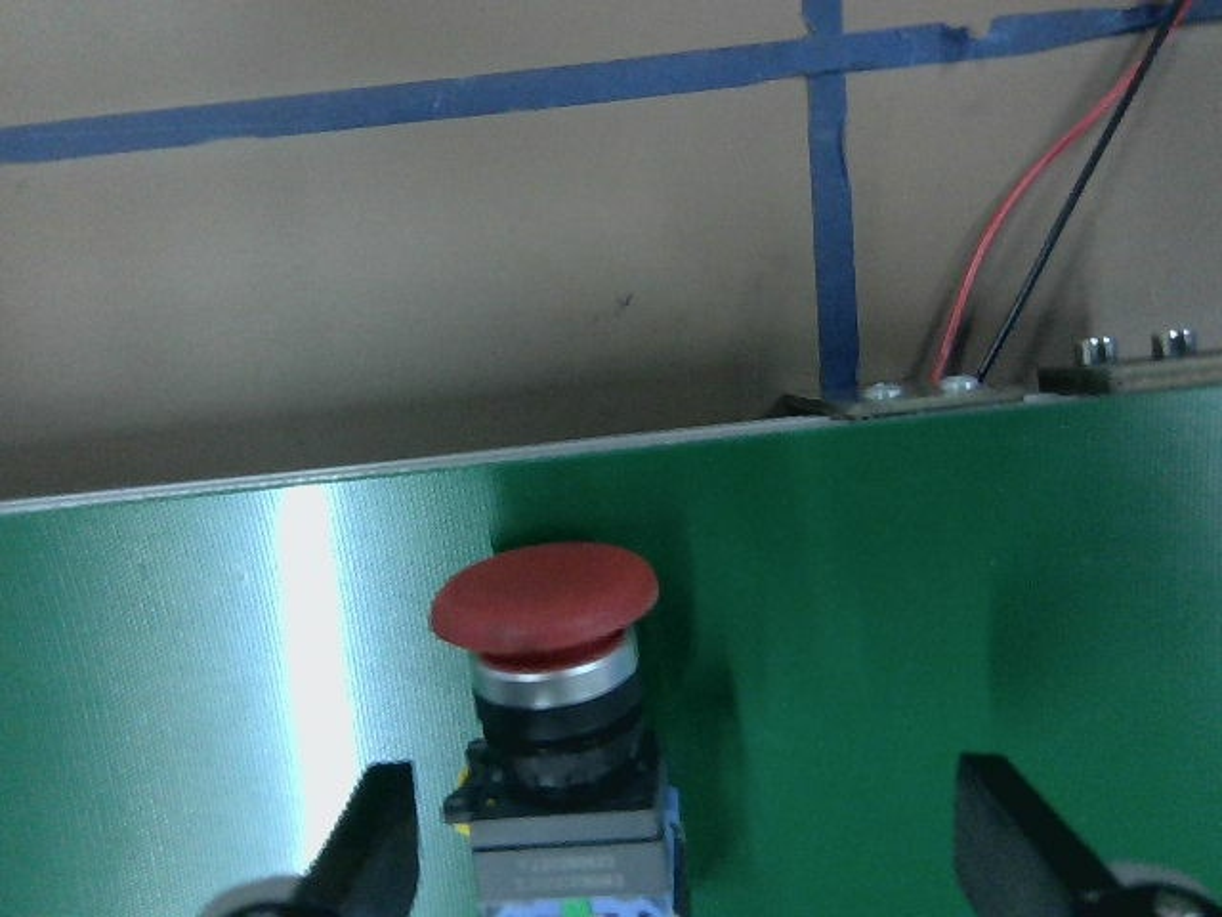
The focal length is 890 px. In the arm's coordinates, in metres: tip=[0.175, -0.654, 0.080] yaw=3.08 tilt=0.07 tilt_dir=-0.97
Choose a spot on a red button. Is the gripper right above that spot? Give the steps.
Red button: pixel (545, 606)
Spot straight below the gripper: (681, 780)
Offset right in the picture ≈ -0.022 m
Offset up in the picture ≈ 0.035 m
Picture right, in the arm's axes = (cos(yaw), sin(yaw)) = (cos(3.08), sin(3.08)) = (-0.998, 0.062)
Picture up, in the arm's axes = (-sin(yaw), cos(yaw)) = (-0.062, -0.998)
Move = offset right · picture right + offset up · picture up = -0.022 · (-0.998, 0.062) + 0.035 · (-0.062, -0.998) = (0.020, -0.036) m
New position = tip + move = (0.175, -0.654) + (0.020, -0.036) = (0.195, -0.690) m
Distance to move = √(0.020² + (-0.036)²) = 0.041 m
Lined up (within 0.02 m)? 0.041 ≥ 0.02, so no
